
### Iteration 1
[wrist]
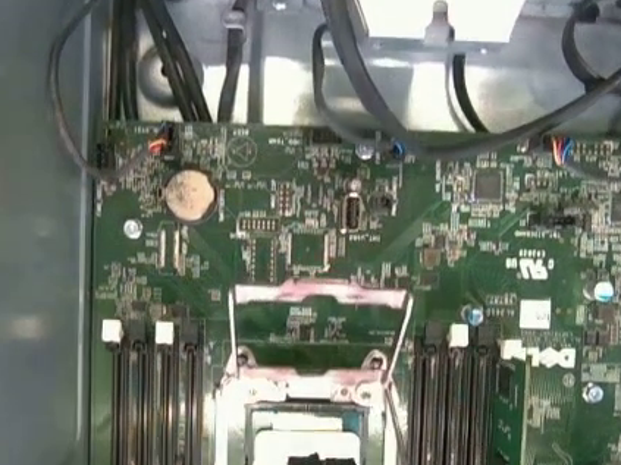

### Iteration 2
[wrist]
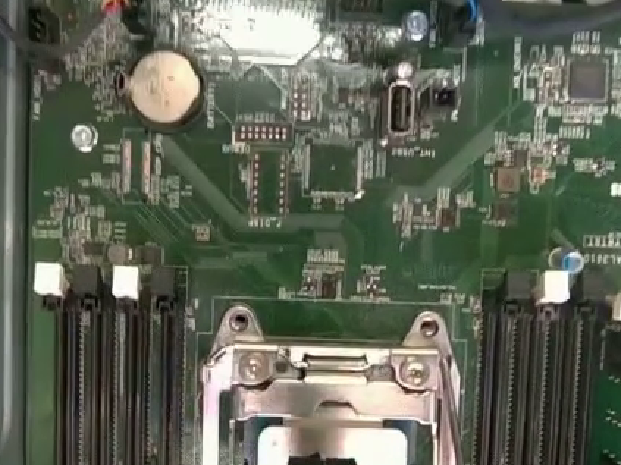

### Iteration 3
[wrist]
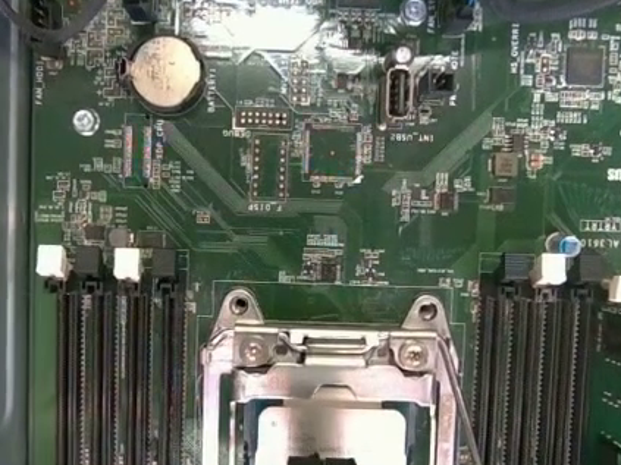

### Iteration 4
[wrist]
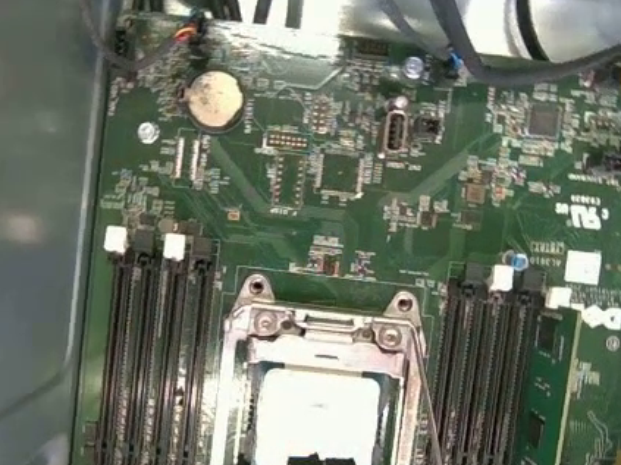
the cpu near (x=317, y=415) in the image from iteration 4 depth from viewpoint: 21.2 cm
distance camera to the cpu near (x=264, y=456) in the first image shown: 23.3 cm
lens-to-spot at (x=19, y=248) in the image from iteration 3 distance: 16.6 cm
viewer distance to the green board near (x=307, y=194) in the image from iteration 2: 17.2 cm
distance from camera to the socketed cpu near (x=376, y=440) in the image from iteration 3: 16.7 cm
